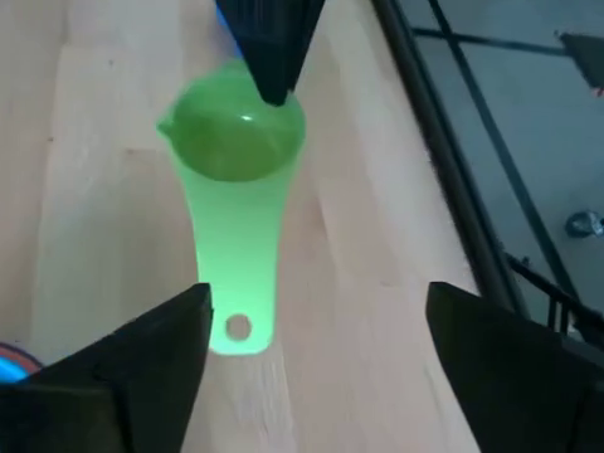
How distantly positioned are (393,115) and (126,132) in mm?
228

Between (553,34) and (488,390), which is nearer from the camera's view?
(488,390)

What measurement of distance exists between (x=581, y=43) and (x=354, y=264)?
2644mm

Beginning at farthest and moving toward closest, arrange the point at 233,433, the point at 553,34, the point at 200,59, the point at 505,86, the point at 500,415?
the point at 553,34, the point at 505,86, the point at 200,59, the point at 233,433, the point at 500,415

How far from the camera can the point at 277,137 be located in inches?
8.16

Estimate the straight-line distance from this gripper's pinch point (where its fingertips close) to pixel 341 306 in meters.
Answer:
0.17

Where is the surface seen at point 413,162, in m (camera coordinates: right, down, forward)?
(0.094, -0.054, 0.353)

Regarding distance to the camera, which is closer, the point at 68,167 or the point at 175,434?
the point at 175,434

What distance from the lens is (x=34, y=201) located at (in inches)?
9.55

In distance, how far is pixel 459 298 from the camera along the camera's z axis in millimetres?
94

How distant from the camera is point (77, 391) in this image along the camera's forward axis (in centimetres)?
4.7

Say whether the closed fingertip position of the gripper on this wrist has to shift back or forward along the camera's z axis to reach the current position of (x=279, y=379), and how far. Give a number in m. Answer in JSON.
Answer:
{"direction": "forward", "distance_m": 0.130}

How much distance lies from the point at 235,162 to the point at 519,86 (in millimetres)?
2076

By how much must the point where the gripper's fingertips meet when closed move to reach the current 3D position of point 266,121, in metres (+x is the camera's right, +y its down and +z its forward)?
(-0.023, -0.072, 0.096)

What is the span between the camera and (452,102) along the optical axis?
5.608ft

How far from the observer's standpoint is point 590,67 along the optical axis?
215.5 centimetres

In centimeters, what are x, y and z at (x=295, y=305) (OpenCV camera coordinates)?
(-0.5, 5.1, 26.3)

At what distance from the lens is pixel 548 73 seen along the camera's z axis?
6.652ft

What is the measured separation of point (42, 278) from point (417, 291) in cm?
24.2

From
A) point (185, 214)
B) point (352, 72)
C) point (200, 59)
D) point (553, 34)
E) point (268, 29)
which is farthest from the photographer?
point (553, 34)

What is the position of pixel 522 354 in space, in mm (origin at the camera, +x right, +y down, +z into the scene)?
(38, 22, 72)

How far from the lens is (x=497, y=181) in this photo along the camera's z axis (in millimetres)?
1564

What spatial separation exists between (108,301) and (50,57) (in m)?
0.20

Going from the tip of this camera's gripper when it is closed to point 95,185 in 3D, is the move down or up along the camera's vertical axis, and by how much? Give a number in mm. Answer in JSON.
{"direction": "up", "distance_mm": 46}

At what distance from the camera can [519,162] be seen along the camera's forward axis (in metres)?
1.65

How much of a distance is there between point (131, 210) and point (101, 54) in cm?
14.2

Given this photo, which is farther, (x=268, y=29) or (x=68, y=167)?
(x=68, y=167)
